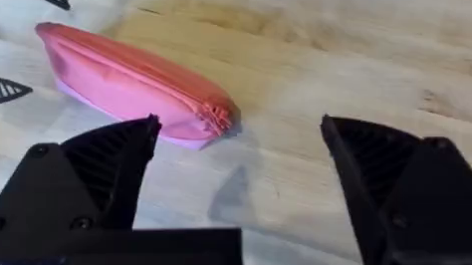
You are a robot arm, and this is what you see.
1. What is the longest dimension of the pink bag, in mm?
212mm
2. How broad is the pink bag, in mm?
80mm
